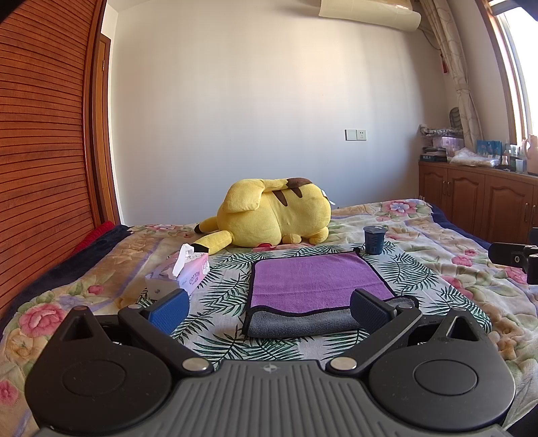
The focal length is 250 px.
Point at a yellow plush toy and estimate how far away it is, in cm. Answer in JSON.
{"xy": [269, 215], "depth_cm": 79.0}
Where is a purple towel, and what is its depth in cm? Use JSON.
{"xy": [312, 279], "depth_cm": 52.6}
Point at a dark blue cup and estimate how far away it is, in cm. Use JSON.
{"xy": [373, 239], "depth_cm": 62.1}
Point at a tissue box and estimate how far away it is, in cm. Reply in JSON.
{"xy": [182, 275], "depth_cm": 46.8}
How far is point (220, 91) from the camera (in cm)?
156.2
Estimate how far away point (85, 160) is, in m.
0.73
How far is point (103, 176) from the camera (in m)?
1.53
